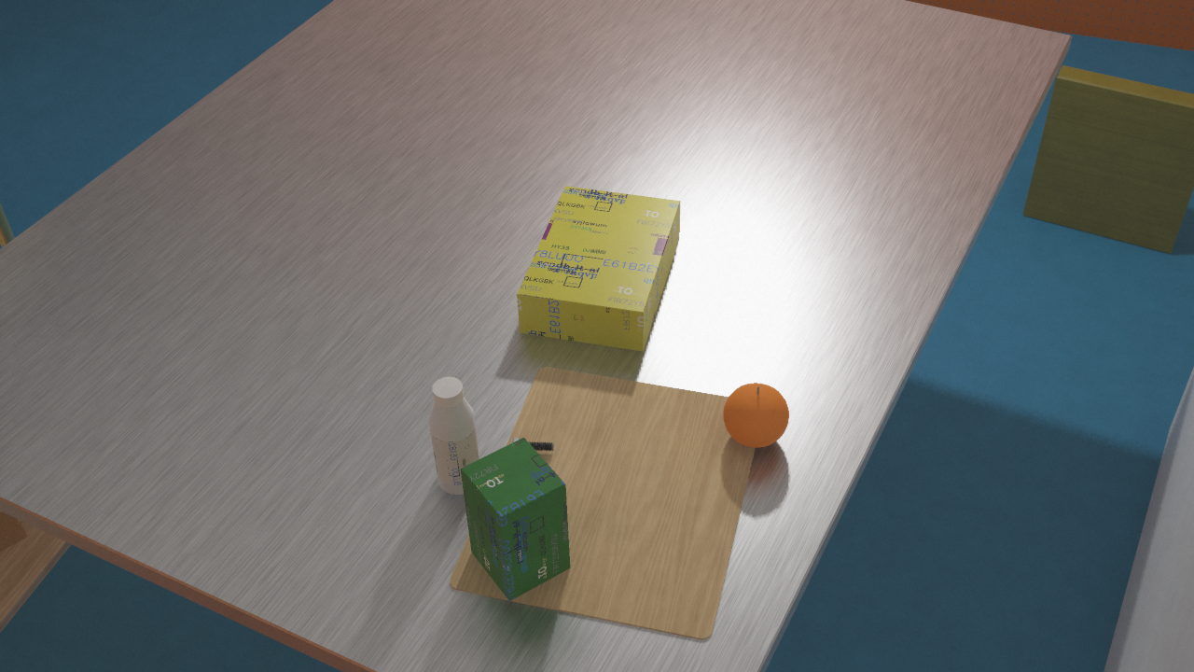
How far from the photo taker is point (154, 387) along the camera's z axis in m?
1.500

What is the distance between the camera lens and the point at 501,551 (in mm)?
1222

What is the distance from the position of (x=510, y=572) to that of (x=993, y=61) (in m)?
1.193

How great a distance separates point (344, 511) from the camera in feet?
4.457

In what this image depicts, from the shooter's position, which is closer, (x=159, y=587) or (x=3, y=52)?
(x=159, y=587)

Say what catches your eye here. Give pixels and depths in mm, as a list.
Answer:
- bottle [451,433]: 1310 mm

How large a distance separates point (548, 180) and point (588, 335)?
0.332 m

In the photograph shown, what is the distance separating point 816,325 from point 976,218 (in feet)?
1.001

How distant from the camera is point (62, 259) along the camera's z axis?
1.676 meters

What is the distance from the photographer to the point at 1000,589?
2160 millimetres

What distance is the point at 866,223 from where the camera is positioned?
169.8cm

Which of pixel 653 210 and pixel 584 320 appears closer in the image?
pixel 584 320

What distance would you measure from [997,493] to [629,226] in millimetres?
1053

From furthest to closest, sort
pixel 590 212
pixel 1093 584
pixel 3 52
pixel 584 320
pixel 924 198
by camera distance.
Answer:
pixel 3 52 > pixel 1093 584 > pixel 924 198 > pixel 590 212 > pixel 584 320

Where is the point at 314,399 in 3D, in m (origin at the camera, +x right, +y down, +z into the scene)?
(-0.317, 0.072, 1.480)

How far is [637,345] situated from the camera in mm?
1522

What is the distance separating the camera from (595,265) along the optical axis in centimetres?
155.0

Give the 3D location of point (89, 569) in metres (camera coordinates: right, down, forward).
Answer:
(-0.858, 0.395, 2.228)
